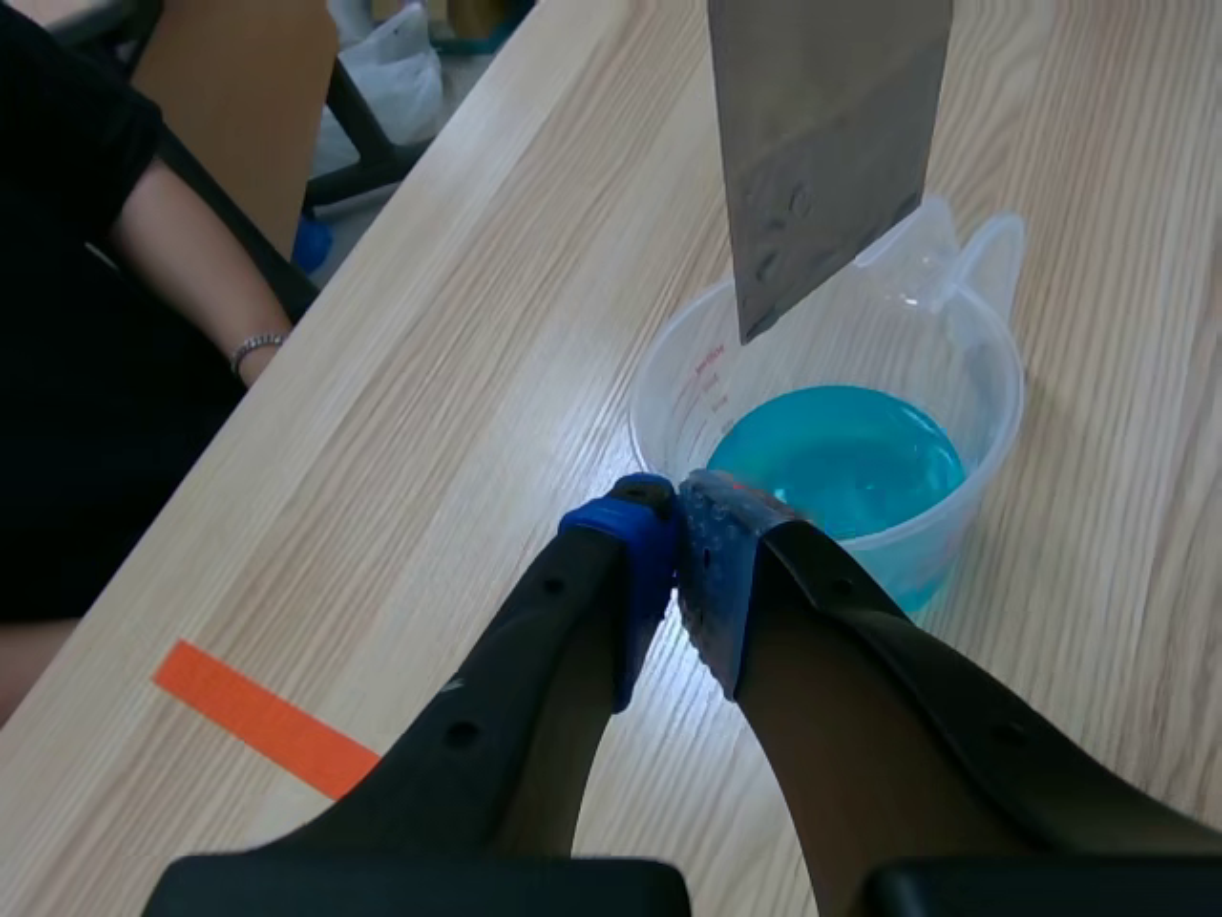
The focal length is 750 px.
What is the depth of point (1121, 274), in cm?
27.4
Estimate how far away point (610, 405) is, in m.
0.316
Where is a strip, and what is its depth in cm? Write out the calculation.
Location: (319, 755)
Edges: (250, 745), (278, 698)
Apparent size = sqrt((278 - 250)^2 + (745 - 698)^2) = 55 px
Physical size: about 2.0 cm
Distance = focal length * physical size / apparent size = 750 * 2.0 / 55 = 27.3 cm
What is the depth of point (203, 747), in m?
0.293
